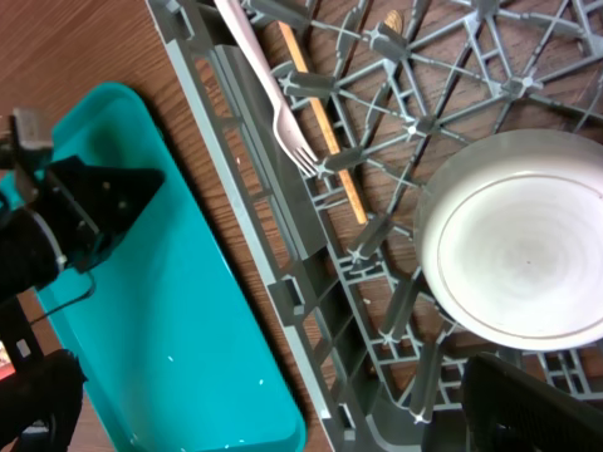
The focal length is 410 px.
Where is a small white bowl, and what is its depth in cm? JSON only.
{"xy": [539, 234], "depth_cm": 18.6}
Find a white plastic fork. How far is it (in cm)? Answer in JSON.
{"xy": [288, 132], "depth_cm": 30.3}
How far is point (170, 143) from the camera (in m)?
0.388
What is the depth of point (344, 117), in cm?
29.4
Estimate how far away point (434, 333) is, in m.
0.313
